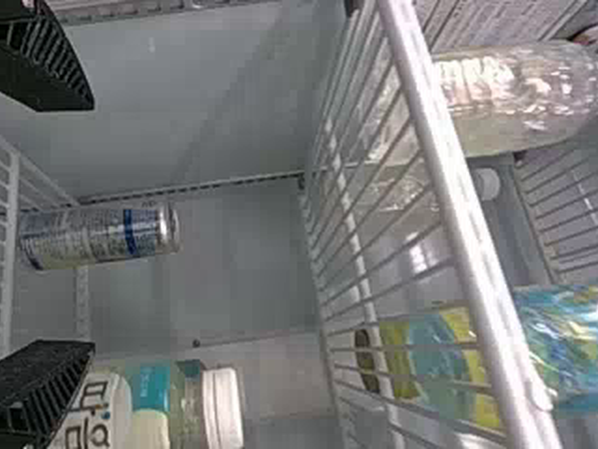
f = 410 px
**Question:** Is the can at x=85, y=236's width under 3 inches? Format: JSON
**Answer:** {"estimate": true}

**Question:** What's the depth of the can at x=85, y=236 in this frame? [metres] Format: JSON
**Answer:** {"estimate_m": 0.340}

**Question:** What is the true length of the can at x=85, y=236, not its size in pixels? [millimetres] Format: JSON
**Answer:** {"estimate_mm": 134}

